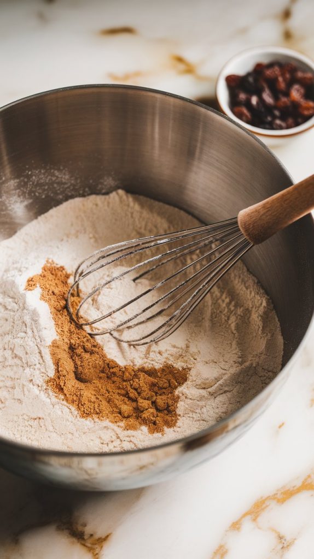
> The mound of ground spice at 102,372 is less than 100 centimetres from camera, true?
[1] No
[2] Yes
[2]
